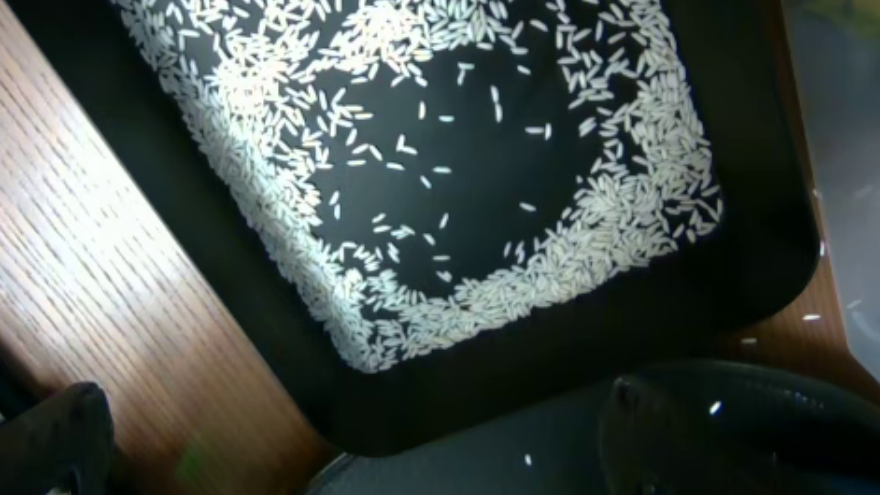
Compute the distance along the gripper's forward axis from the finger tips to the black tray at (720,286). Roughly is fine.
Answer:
0.12 m
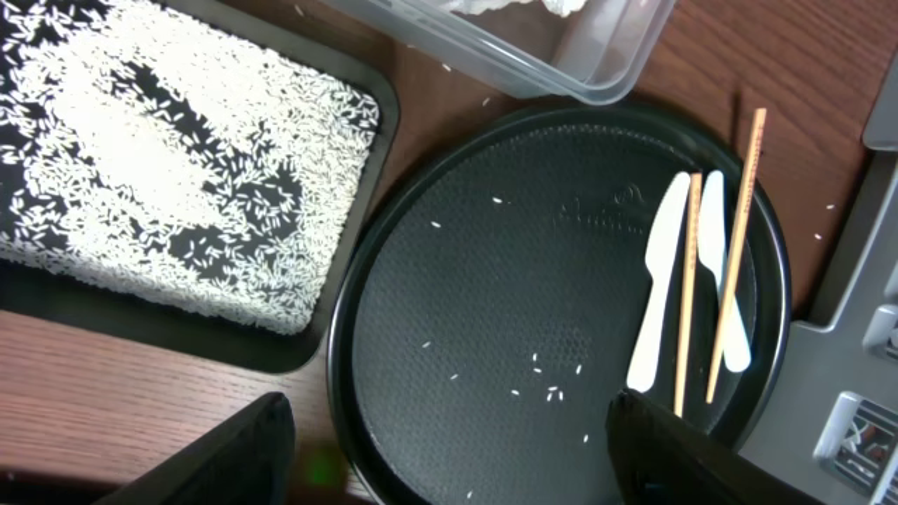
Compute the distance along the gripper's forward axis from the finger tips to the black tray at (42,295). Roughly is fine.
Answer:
0.15 m
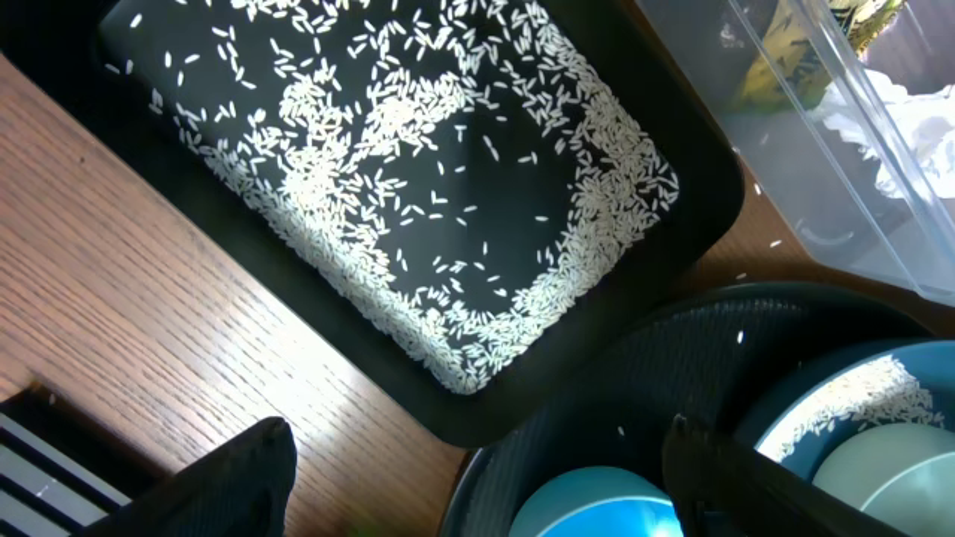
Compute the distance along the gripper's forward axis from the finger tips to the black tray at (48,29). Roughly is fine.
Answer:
0.15 m
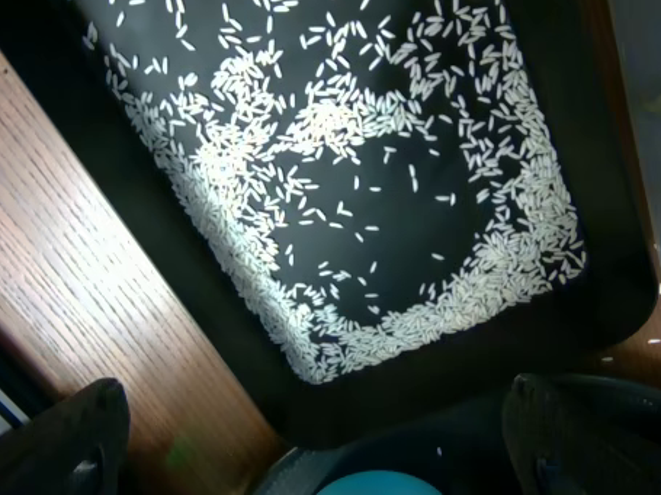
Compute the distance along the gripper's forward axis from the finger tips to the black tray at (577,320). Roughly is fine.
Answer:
0.12 m
